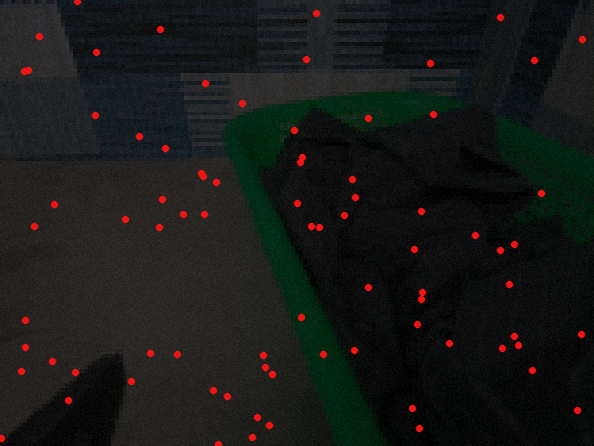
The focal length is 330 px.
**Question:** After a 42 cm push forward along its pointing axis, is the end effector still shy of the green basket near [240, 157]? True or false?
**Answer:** False

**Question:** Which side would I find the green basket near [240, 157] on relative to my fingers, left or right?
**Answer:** Left

